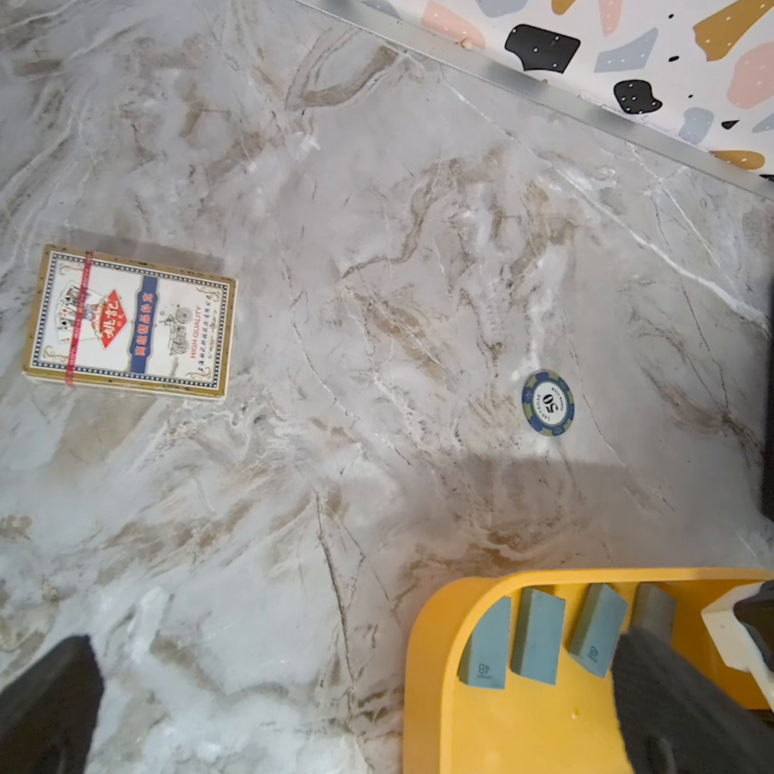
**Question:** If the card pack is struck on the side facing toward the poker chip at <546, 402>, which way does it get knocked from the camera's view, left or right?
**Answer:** Left.

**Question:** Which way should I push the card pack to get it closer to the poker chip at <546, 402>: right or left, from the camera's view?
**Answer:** Right.

